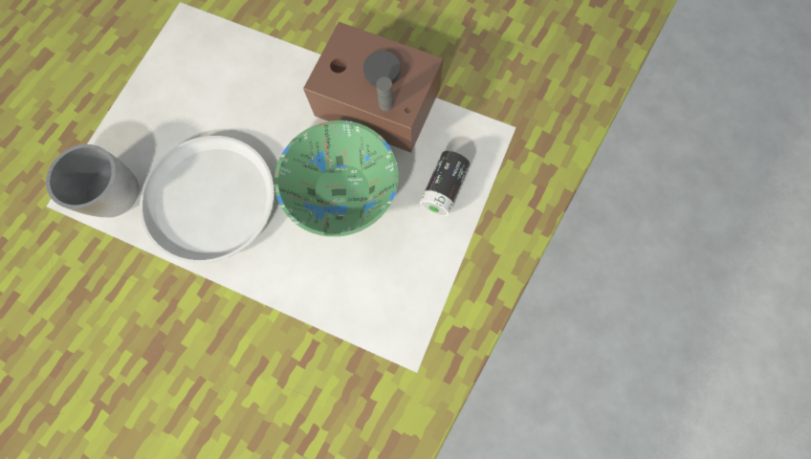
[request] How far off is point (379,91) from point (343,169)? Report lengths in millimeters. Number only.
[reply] 108
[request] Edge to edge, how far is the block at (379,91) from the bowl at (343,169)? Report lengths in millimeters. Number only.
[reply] 8
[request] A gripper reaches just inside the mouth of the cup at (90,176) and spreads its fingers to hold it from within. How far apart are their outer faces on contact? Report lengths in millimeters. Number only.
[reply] 61
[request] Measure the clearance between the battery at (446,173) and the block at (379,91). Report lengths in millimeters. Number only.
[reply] 33
